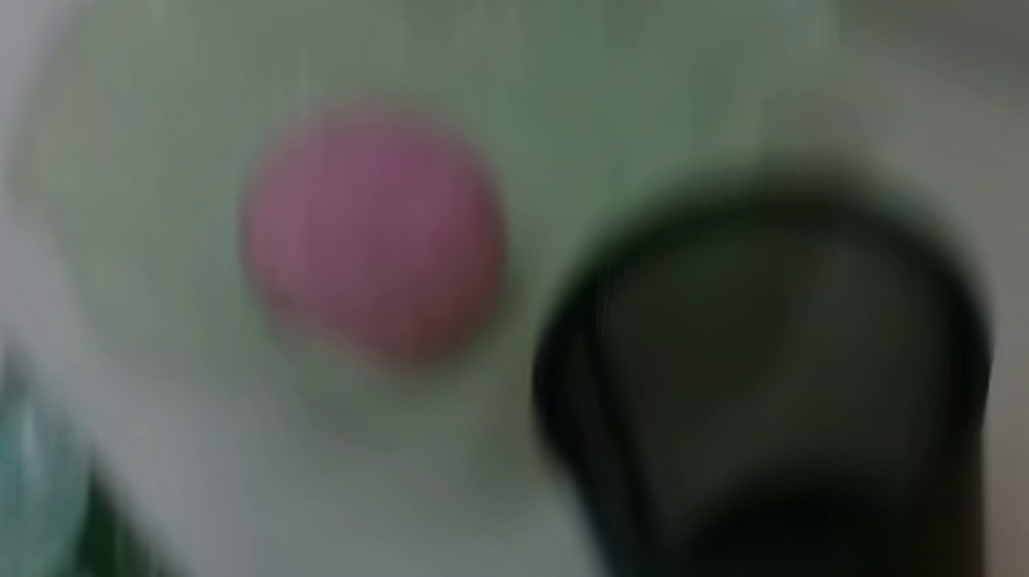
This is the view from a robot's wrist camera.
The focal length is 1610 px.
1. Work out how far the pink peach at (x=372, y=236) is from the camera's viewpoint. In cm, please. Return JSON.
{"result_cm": 39}
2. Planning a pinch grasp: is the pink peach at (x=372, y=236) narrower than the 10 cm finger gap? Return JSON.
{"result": true}
